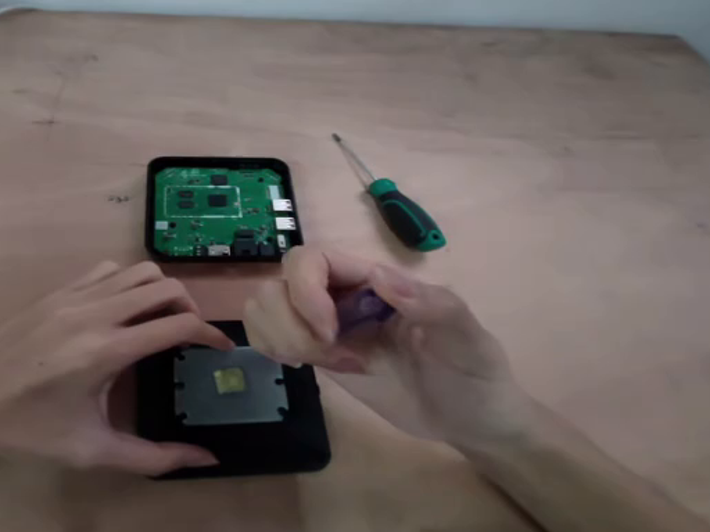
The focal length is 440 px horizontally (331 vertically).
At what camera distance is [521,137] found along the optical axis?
0.467 metres

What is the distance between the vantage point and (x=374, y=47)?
0.459 meters

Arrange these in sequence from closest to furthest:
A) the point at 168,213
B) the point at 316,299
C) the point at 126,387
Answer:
the point at 316,299, the point at 126,387, the point at 168,213

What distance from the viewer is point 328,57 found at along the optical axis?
16.90 inches

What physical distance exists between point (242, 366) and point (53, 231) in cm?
17.5

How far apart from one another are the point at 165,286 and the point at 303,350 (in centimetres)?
9.2

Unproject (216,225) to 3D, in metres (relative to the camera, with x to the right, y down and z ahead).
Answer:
(-0.096, -0.036, 0.302)

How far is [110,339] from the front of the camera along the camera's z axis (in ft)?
0.629

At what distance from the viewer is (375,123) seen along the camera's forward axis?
41.1 centimetres

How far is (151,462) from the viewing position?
0.217m

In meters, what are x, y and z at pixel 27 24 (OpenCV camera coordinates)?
(-0.310, -0.316, 0.318)

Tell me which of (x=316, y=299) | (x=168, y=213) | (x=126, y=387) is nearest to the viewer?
(x=316, y=299)

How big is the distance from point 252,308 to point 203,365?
0.080 metres

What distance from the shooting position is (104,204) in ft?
0.927

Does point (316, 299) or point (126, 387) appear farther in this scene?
point (126, 387)

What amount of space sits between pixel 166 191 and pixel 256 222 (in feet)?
0.244

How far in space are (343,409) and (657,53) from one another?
65.8 cm

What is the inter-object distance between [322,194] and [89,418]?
258 mm

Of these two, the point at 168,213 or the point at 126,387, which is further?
the point at 168,213

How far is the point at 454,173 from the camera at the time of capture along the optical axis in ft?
1.369

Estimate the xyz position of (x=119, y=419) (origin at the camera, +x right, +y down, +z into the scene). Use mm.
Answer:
(-134, 121, 247)

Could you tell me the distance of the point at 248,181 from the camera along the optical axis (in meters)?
0.327
